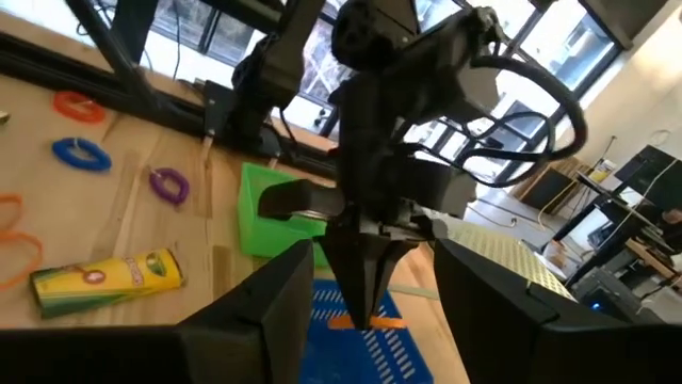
Tool tip moves 3 inches along its heading. Still short of the yellow crayon box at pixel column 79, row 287 afterwards?
yes
left/right + up/down from the tool axis to the yellow crayon box
Measure in inches. Digits only. Count right and down as positive.
[-8.3, 4.0]
